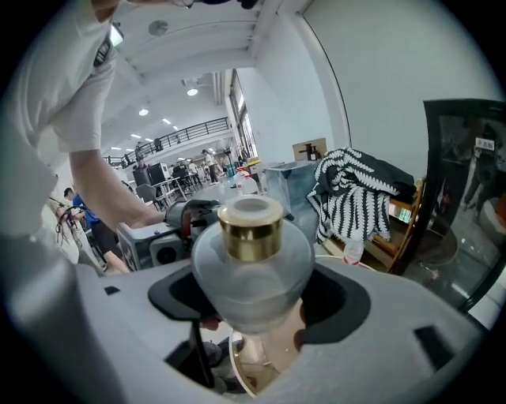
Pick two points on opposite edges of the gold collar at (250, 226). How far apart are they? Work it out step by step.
True size: about 4.2 cm
Opposite edges: (250, 195), (250, 261)
Apparent size = 261 - 195 = 66 px
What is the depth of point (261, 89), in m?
1.708
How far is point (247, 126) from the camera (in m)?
4.136
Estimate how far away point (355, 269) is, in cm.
6.2
